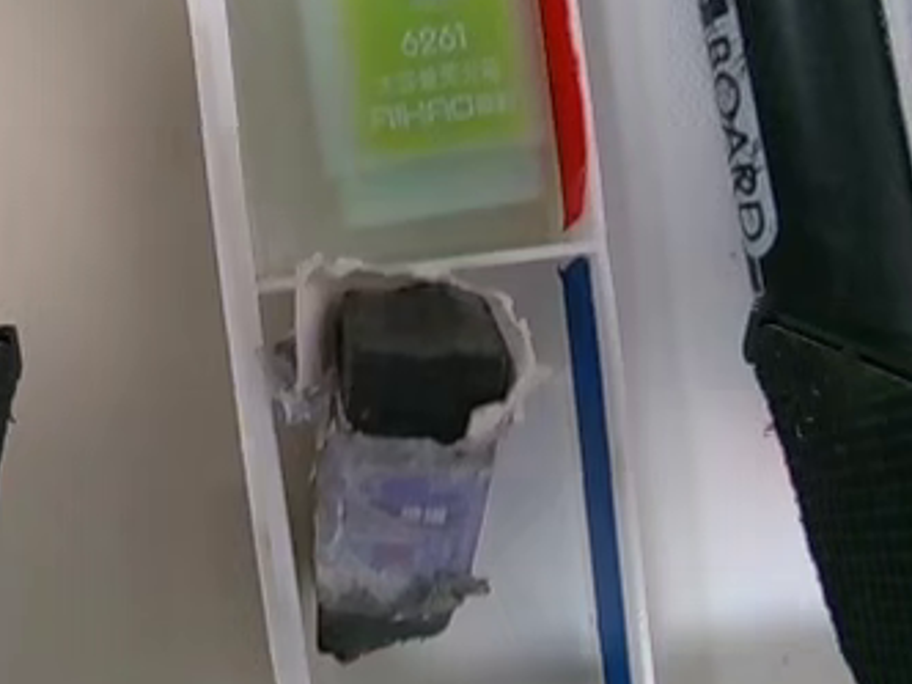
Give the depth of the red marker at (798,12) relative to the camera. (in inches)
4.5 in

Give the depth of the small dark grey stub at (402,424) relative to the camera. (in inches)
4.0 in

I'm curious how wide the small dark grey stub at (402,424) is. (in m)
0.017 m

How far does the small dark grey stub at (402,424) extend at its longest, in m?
0.036 m

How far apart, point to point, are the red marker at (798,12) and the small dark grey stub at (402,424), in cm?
6.1 cm

